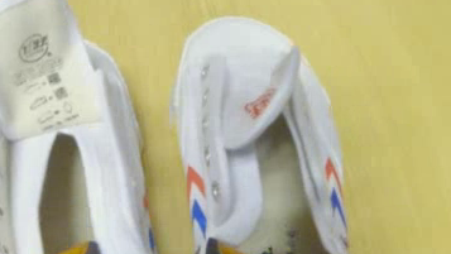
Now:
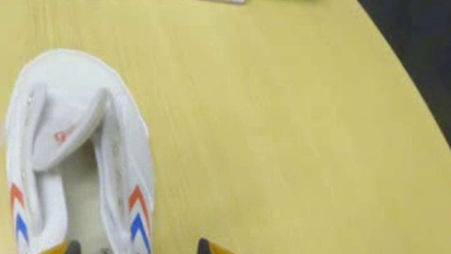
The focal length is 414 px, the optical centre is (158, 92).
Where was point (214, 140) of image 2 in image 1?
[387, 109]
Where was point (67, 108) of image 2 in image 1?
[245, 78]
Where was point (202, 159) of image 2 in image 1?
[379, 129]
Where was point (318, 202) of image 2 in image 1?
out of view
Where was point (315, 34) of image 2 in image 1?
out of view
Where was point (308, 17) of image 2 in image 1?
out of view
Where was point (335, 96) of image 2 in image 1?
out of view
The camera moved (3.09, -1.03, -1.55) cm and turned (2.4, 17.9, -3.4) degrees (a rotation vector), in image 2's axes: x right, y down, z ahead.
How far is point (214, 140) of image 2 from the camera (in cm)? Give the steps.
Match in image 1: (387, 109)
Lens distortion: too large to triangulate
Depth by eye ≈ 31.8 cm
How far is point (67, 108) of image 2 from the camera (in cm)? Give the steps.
Match in image 1: (245, 78)
Lens distortion: small
Without the rotation = (245, 78) rotated by (-2.4, -17.9, 3.4) degrees = (114, 97)
Parallax in x = 114 − 67 = 47 px
Pixels from centre = 114 − 158 = -44 px
Depth = (focal length × move right − pixels from centre × move ahead) ÷ parallax = (414 × 3.09 − (-44) × (-1.55)) ÷ 47 = (1279.26 − 68.2) ÷ 47 = 1211.06 ÷ 47 = 25.8 cm
